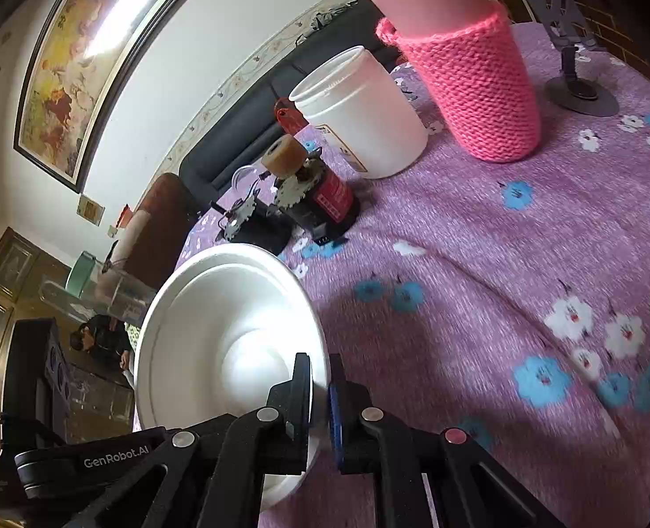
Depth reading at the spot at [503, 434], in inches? 3.4
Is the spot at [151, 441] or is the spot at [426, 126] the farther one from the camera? spot at [426, 126]
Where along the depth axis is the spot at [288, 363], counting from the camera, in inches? 5.8
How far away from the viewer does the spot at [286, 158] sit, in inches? 7.6
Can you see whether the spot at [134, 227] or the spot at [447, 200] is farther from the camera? spot at [134, 227]
